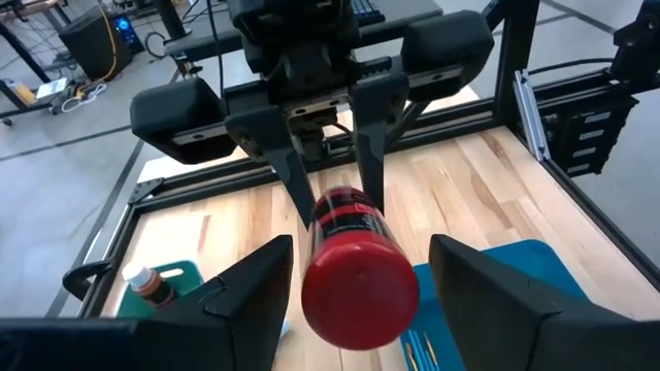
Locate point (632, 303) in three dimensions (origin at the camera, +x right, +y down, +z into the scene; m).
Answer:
(0.331, 0.126, 0.365)

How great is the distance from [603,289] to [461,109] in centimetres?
38.1

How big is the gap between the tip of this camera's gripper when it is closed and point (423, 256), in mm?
379

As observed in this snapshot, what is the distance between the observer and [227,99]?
0.174 meters

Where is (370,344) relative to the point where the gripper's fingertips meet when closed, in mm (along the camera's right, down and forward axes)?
(1, 25, -16)

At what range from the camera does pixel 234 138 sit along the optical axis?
173 mm

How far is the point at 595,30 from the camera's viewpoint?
2.490m

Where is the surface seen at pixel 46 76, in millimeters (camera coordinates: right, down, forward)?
(-3399, -1336, 3930)

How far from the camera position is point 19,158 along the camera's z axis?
10.022 ft

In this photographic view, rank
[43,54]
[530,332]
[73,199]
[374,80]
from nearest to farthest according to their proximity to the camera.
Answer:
[530,332], [374,80], [73,199], [43,54]

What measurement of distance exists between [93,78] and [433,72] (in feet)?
16.123

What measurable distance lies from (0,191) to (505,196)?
3679 millimetres

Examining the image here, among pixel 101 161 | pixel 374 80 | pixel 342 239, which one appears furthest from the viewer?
pixel 101 161

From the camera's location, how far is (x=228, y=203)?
24.64 inches

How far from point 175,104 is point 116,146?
10.480 feet

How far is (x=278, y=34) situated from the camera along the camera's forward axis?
169 millimetres

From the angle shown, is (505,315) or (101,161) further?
(101,161)

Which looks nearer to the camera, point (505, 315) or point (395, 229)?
point (505, 315)

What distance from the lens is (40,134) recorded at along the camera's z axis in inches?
131.24

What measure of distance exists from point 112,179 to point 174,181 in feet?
7.231

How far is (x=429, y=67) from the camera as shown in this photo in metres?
0.172

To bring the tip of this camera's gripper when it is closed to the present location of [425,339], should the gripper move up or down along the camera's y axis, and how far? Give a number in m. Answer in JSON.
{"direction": "down", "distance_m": 0.154}

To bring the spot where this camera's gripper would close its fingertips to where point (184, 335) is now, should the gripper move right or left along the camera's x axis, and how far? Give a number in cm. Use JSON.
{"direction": "left", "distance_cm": 2.9}

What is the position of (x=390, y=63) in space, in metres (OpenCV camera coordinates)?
(0.031, -0.068, 0.181)

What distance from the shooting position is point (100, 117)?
329.5 cm

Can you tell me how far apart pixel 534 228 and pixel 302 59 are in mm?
427
